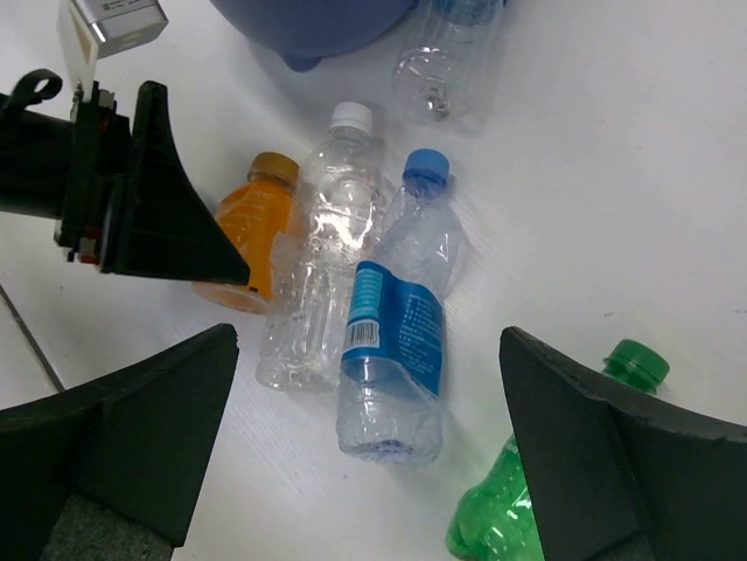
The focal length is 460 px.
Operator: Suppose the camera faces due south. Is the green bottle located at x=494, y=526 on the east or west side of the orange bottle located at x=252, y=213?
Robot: West
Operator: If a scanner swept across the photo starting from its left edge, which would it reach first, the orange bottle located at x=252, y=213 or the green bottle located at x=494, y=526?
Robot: The orange bottle
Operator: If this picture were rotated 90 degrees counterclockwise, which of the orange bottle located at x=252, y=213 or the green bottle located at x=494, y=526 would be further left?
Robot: The orange bottle
